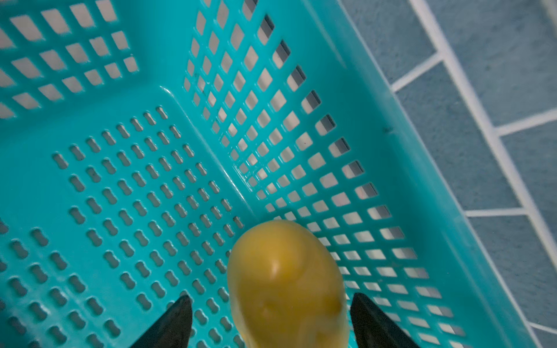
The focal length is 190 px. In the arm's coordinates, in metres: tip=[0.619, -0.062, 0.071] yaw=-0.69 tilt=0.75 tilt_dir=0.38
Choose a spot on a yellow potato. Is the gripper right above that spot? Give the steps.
Yellow potato: at (286, 286)
Going straight down, the gripper lands at: (269, 303)
Offset right in the picture: about 0.006 m
Offset up in the picture: about 0.009 m
Picture right, in the arm's axes = (cos(yaw), sin(yaw)) = (cos(-0.69), sin(-0.69)) = (0.771, -0.637)
Picture up, in the arm's axes = (-sin(yaw), cos(yaw)) = (0.637, 0.771)
Move = offset right * picture right + offset up * picture up = 0.006 * (0.771, -0.637) + 0.009 * (0.637, 0.771) = (0.010, 0.003) m
New position = tip + move = (0.619, -0.062) + (0.010, 0.003) = (0.629, -0.059) m
Length of the move = sqrt(0.010^2 + 0.003^2) = 0.010 m
Lined up (within 0.02 m)? 0.010 < 0.02, so yes
